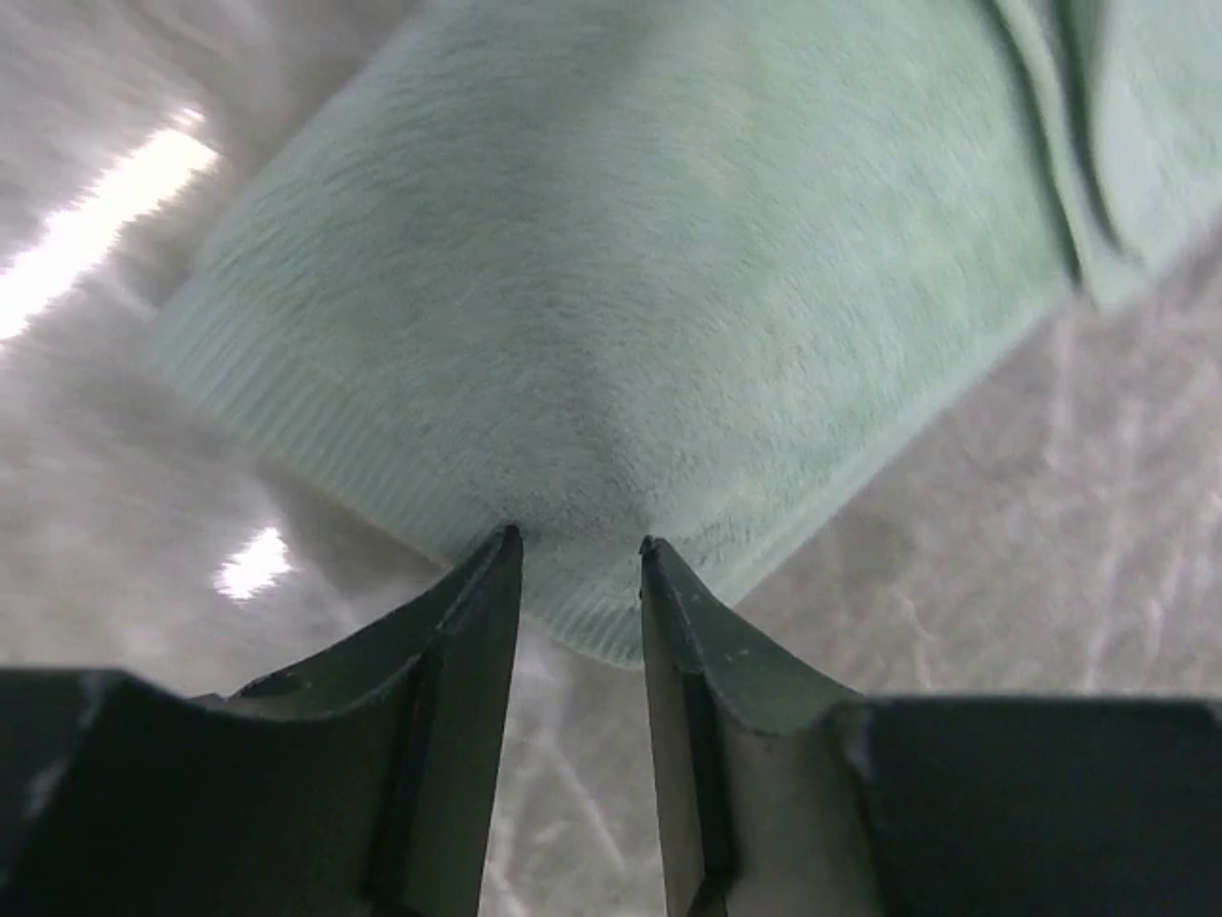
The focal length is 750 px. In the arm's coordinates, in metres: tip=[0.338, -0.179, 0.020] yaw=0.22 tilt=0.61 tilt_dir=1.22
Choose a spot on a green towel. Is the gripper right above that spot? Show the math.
Green towel: pixel (608, 272)
Where the gripper would land: (566, 533)
Offset right in the picture ≈ 0.008 m
Offset up in the picture ≈ 0.054 m
Picture right, in the arm's axes = (cos(yaw), sin(yaw)) = (cos(0.22), sin(0.22)) = (0.976, 0.218)
Picture up, in the arm's axes = (-sin(yaw), cos(yaw)) = (-0.218, 0.976)
Move = offset right × picture right + offset up × picture up = 0.008 × (0.976, 0.218) + 0.054 × (-0.218, 0.976) = (-0.004, 0.054) m
New position = tip + move = (0.338, -0.179) + (-0.004, 0.054) = (0.334, -0.125) m
Distance to move = √((-0.004)² + 0.054²) = 0.054 m
Lined up (within 0.02 m)? 0.054 ≥ 0.02, so no
